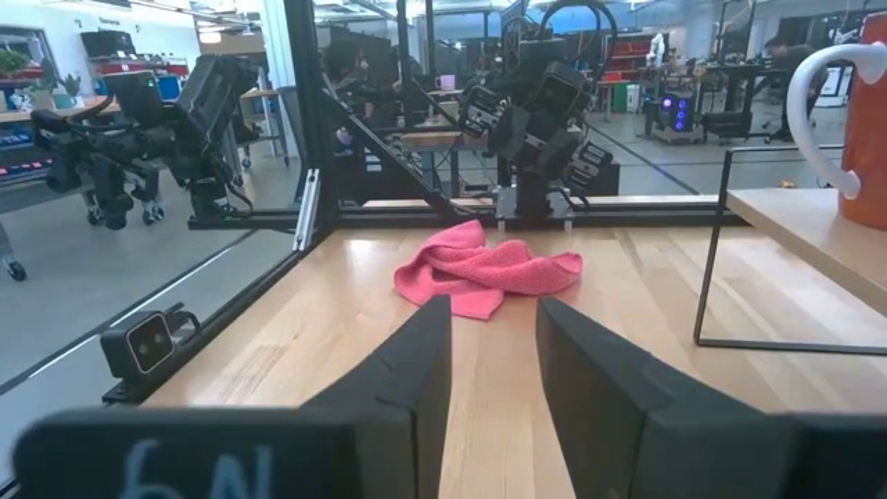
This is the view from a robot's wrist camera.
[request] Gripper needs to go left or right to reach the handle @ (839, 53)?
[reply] right
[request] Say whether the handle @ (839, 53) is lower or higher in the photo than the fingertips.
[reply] higher
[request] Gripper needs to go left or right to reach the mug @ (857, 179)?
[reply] right
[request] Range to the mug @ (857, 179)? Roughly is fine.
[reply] 0.27 meters
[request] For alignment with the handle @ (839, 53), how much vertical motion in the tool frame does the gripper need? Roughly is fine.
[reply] 0.07 meters up
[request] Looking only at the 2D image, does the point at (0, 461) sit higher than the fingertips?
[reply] no
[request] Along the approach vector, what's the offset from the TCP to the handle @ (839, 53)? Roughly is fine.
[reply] 0.18 meters
